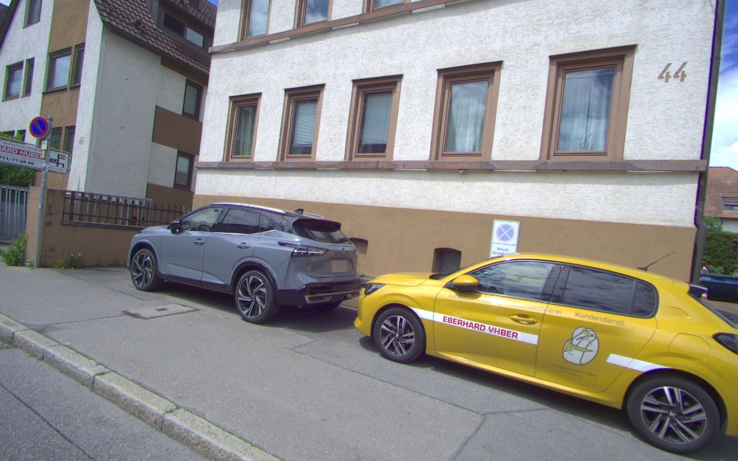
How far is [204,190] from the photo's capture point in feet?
33.2

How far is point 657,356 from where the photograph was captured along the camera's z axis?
331cm

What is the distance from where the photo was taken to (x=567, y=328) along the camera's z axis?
364 centimetres

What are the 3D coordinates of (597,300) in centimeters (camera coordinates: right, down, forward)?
(280, 83, 482)

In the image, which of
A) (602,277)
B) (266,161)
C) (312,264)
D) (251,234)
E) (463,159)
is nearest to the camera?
(602,277)

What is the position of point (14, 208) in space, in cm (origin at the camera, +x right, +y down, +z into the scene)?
(-1111, -64, 1232)

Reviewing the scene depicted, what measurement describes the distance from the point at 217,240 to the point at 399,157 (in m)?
3.51

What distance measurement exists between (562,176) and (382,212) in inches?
121

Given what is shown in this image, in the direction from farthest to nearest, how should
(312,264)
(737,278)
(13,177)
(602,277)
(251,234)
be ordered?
(737,278) → (13,177) → (251,234) → (312,264) → (602,277)

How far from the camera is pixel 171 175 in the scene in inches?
621

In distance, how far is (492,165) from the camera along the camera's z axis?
21.2 ft

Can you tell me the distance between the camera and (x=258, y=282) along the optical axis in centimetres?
544

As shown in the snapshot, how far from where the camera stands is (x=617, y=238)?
18.1 feet

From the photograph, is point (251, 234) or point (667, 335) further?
point (251, 234)

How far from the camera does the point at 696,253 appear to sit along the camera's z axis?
16.9ft

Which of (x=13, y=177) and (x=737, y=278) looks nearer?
(x=13, y=177)

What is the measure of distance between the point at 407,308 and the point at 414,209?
289cm

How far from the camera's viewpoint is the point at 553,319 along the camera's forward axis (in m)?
3.72

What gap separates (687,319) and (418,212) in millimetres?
4261

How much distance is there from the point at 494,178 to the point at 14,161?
13928 millimetres

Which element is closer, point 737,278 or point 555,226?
point 555,226

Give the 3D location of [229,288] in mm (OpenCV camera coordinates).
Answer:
(-2010, 804, 5639)

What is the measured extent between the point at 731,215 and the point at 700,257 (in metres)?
39.5
